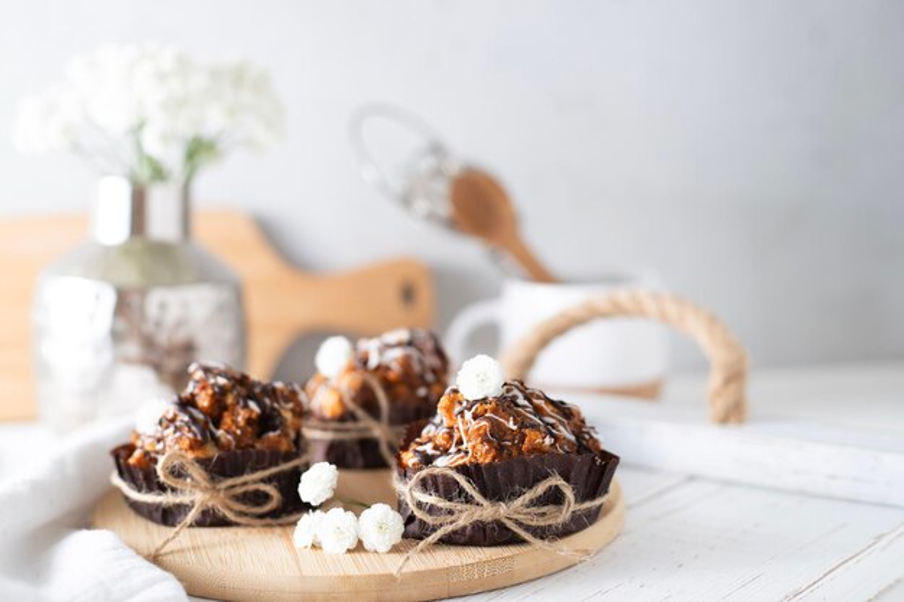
[request] Width across the cupcake with white glaze located at (504, 451), please.
[reply] 8.1 cm
[request] Work out how long the dark brown paper cupcake liner located at (514, 485) is.
[reply] 8.1 cm
[request] Can you tell how far the twine bow located at (490, 510) is from the camera?
[reply] 67.5 cm
[request] Roughly how far is the glass vase located at (132, 309) from the wooden spoon located at (493, 218) in the actual scene?
[reply] 23.6 cm
[request] So how far away from us is the wooden spoon in this picture?
[reply] 104.7 cm
[request] How far is it from the twine bow located at (490, 510) over to the dark brown paper cupcake liner located at (514, 485)?
[reply] 1.3 cm
[request] how wide the glass vase is?
[reply] 13.7 cm
[request] Could you tell me how long the twine bow located at (490, 510) is in the real world?
[reply] 7.4 cm
